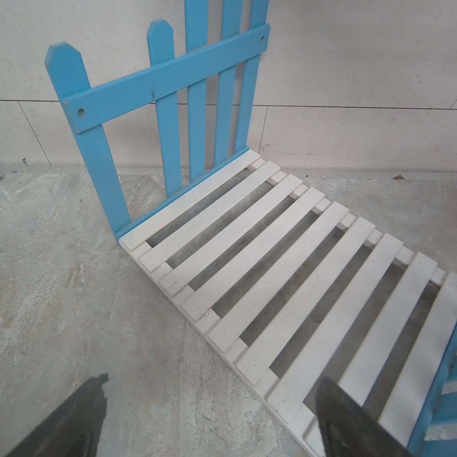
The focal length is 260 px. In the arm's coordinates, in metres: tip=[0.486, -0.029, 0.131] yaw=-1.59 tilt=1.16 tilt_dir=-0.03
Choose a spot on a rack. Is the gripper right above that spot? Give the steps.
Rack: at (282, 267)
Where the gripper would land: (208, 420)
Error right in the picture ≈ 0.072 m
Error up in the picture ≈ 0.116 m
Picture right, in the arm's axes = (cos(yaw), sin(yaw)) = (cos(-1.59), sin(-1.59)) = (-0.019, -1.000)
Picture up, in the arm's axes = (-sin(yaw), cos(yaw)) = (1.000, -0.019)
Move = error right × picture right + error up × picture up = 0.072 × (-0.019, -1.000) + 0.116 × (1.000, -0.019) = (0.115, -0.074) m
Target = tip + move = (0.486, -0.029) + (0.115, -0.074) = (0.601, -0.103) m
Length of the move = √(0.115² + (-0.074)²) = 0.137 m
Lined up (within 0.02 m)? 0.137 ≥ 0.02, so no
